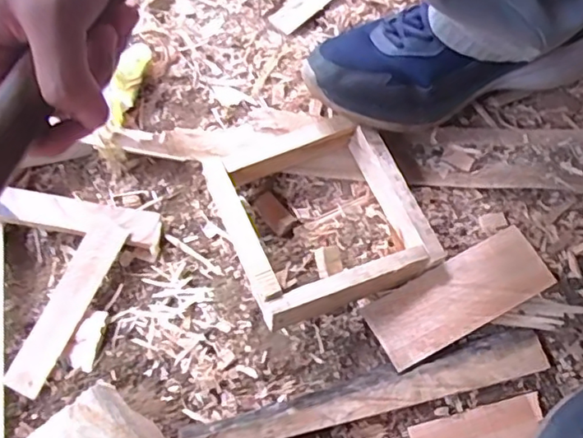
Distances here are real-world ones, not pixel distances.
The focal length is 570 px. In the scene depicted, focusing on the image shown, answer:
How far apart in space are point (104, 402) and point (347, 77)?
0.995ft

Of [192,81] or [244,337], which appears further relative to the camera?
[192,81]

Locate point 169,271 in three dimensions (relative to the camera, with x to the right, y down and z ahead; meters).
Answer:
(-0.106, 0.045, 0.490)

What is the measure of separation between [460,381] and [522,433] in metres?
0.059

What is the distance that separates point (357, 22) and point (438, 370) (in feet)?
1.150

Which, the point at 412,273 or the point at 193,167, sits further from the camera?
the point at 193,167

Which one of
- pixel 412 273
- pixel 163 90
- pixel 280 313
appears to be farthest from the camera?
pixel 163 90

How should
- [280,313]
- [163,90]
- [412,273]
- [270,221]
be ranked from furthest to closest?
[163,90]
[270,221]
[412,273]
[280,313]

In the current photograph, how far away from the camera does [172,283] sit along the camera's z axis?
483 millimetres

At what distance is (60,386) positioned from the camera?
45.2 centimetres

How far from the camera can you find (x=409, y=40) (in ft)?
1.548

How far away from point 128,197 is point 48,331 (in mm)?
133

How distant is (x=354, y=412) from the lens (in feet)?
1.391

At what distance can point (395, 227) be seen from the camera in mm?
485

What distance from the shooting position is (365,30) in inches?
19.83

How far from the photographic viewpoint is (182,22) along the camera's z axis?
580mm

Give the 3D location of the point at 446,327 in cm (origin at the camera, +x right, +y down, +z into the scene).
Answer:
(12.2, 8.5, 44.5)

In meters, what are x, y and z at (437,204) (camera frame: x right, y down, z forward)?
(0.129, -0.013, 0.502)

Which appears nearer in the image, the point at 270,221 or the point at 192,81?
the point at 270,221

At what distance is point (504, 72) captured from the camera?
498mm

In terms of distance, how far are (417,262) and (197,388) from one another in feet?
0.657

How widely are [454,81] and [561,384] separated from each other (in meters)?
0.258

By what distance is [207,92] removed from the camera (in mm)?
554
